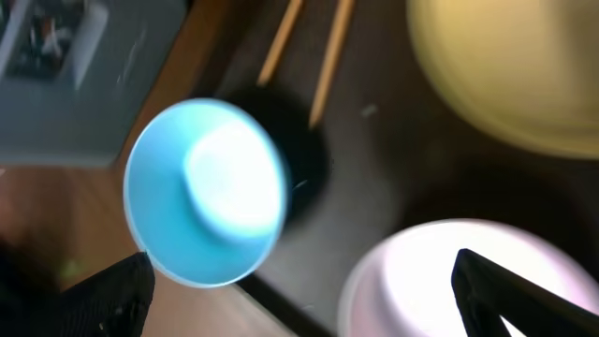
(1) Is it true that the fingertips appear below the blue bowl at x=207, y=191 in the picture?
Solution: yes
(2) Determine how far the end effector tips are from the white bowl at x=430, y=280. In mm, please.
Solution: around 133 mm
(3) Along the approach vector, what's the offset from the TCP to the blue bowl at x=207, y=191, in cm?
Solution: around 14 cm
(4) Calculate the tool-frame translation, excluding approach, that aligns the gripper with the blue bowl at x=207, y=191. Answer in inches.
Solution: left: 3 in; down: 2 in
